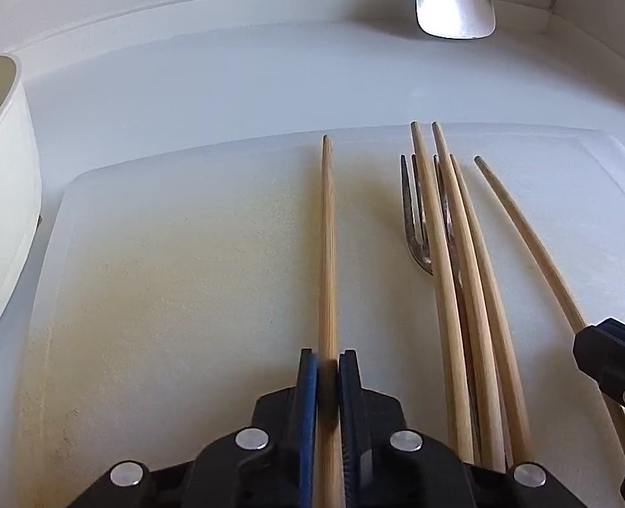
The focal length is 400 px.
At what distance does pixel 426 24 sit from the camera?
0.355 m

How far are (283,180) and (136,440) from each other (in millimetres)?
135

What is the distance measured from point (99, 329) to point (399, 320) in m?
0.118

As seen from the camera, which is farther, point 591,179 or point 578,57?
point 578,57

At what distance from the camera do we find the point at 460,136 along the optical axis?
0.745 ft

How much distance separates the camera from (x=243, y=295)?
0.503 ft

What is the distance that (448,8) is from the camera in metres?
0.341

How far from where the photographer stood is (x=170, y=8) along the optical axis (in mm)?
349

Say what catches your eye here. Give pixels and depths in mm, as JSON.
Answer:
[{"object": "cutting board", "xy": [171, 283], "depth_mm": 156}, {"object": "metal fork", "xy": [418, 218], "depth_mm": 174}, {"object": "single chopstick", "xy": [328, 244], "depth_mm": 164}]

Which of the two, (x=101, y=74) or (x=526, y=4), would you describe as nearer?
(x=101, y=74)

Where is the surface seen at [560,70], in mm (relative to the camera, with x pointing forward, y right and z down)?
(360, 280, -213)

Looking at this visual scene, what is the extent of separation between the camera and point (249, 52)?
1.073 ft

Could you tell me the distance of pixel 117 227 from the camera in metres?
0.177

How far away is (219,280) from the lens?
0.517 ft

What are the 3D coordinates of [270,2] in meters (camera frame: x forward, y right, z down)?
(0.374, -0.048, -0.273)

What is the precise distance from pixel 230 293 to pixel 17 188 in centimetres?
11.9

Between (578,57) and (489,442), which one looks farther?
(578,57)

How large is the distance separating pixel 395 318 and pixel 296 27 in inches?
13.90
